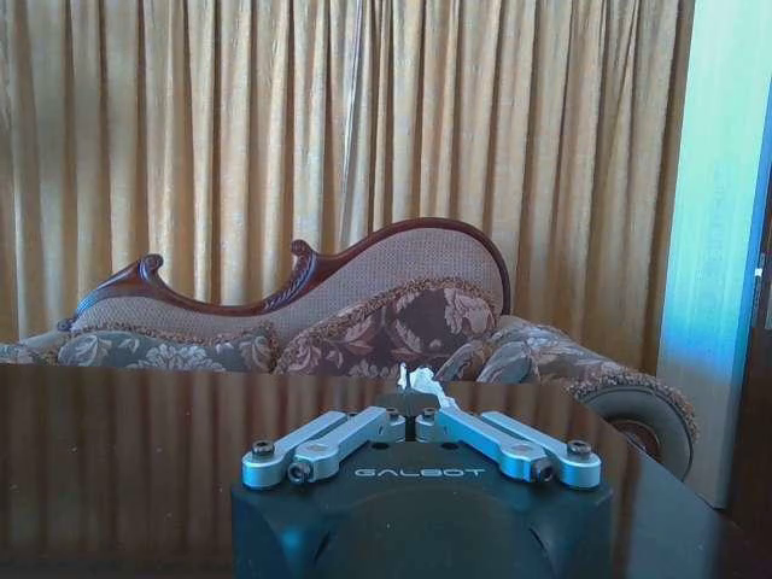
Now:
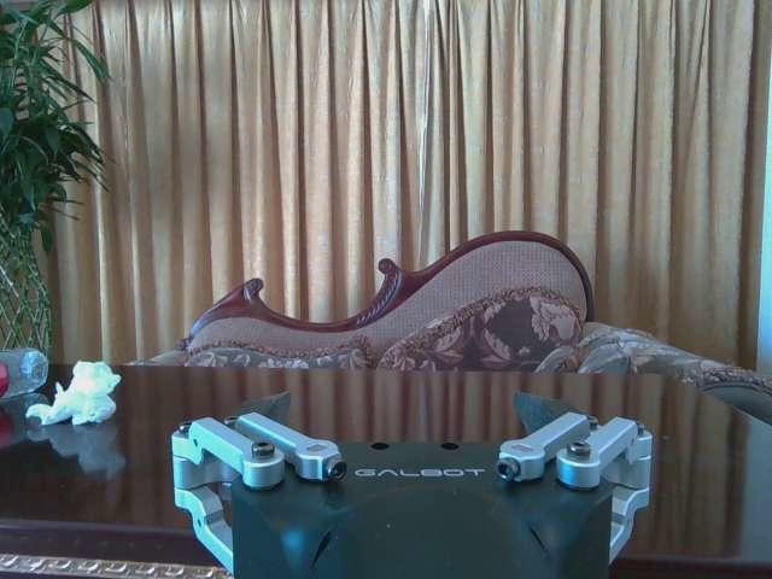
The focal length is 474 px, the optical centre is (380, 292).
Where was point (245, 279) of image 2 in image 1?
[147, 254]
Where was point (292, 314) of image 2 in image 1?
[201, 294]
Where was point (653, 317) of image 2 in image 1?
[569, 312]
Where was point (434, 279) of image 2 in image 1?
[350, 264]
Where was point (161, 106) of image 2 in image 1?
[51, 50]
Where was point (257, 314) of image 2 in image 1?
[154, 294]
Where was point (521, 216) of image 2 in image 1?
[447, 203]
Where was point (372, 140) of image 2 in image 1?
[295, 111]
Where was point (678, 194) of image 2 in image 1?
[599, 191]
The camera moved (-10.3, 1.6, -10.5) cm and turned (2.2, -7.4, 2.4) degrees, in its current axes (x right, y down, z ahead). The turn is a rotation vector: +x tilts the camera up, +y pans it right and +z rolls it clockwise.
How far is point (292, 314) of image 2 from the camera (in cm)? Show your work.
In image 1: (201, 294)
Lens distortion: small
With the camera's turn undone = (201, 294) rotated by (-2.2, 7.4, -2.4) degrees = (268, 318)
Parallax in x = 268 − 292 = -24 px
Pixels from centre = 268 − 380 = -112 px
Depth = (focal length × move right − pixels from centre × move ahead) / parallax = (474 × (-10.3) − (-112) × (-10.5)) / (-24) = (-4882.2 − 1176) / (-24) = -6058.2 / (-24) = 252.4 cm
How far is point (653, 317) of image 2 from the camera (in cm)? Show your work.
In image 1: (569, 312)
Lens distortion: small
With the camera's turn undone = (569, 312) rotated by (-2.2, 7.4, -2.4) degrees = (646, 322)
Parallax in x = 646 − 653 = -7 px, too small to triangulate
Depth by eye ≈ 235.5 cm
